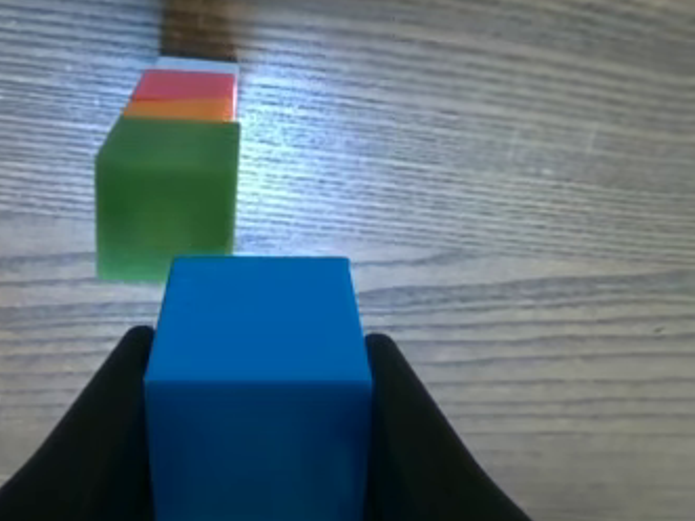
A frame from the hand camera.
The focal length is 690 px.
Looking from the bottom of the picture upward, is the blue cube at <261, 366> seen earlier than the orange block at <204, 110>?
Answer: Yes.
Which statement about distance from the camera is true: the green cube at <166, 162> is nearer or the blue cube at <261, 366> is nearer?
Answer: The blue cube is nearer.
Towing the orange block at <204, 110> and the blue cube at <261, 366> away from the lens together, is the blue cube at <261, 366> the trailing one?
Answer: Yes.
